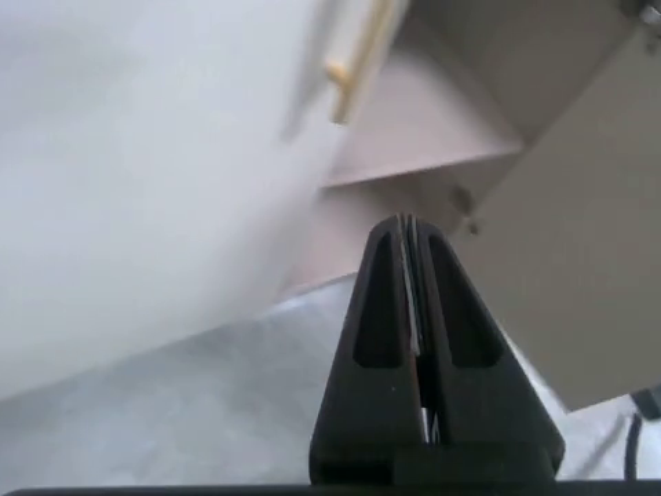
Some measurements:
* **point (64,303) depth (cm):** 43
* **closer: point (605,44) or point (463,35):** point (605,44)
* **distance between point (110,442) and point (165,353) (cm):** 15
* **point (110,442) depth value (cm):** 66
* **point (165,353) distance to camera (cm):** 75
